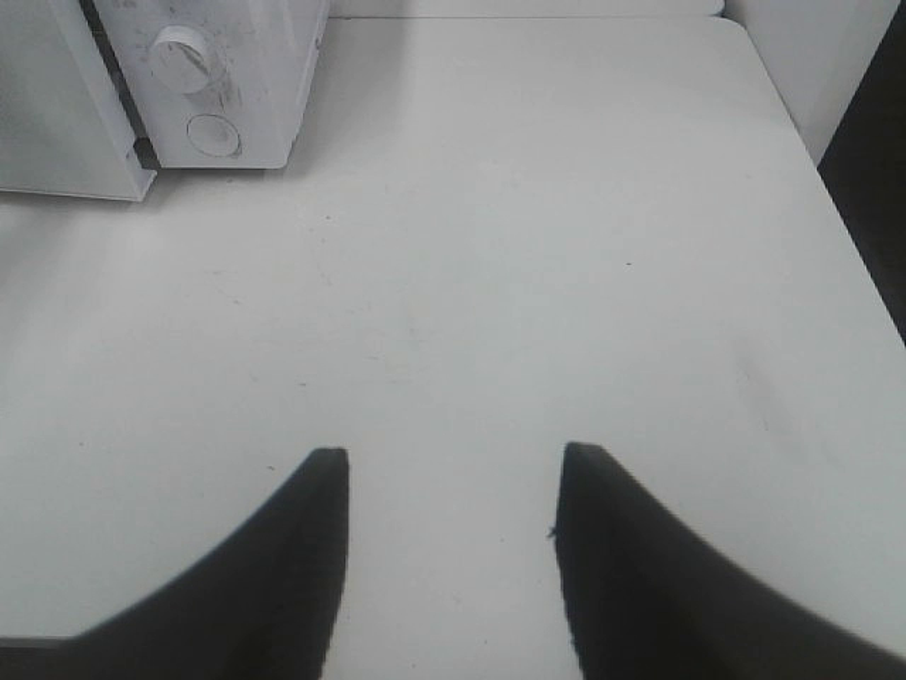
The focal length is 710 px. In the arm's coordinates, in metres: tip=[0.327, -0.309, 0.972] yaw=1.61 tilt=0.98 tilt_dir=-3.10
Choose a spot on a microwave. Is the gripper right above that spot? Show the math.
Microwave: pixel (213, 71)
Where the gripper would land: below the picture
Error right in the picture ≈ -0.146 m
Error up in the picture ≈ 0.343 m
Picture right, in the arm's axes = (cos(yaw), sin(yaw)) = (cos(1.61), sin(1.61)) = (-0.039, 0.999)
Picture up, in the arm's axes = (-sin(yaw), cos(yaw)) = (-0.999, -0.039)
Move = error right × picture right + error up × picture up = -0.146 × (-0.039, 0.999) + 0.343 × (-0.999, -0.039) = (-0.337, -0.159) m
Target = tip + move = (0.327, -0.309) + (-0.337, -0.159) = (-0.010, -0.468) m
Length of the move = √((-0.337)² + (-0.159)²) = 0.373 m
Lined up (within 0.02 m)? 0.373 ≥ 0.02, so no
